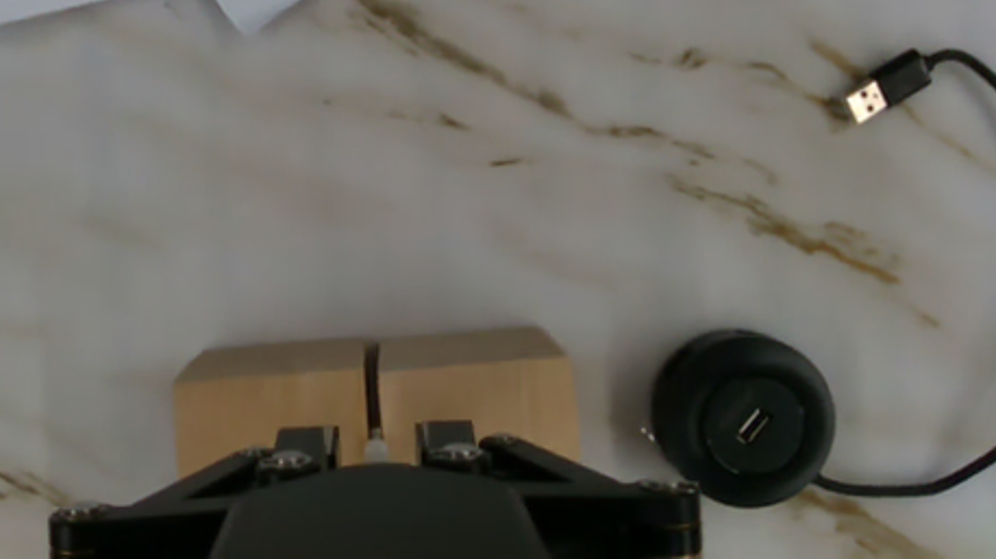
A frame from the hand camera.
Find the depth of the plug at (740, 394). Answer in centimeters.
34.0
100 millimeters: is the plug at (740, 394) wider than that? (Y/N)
N
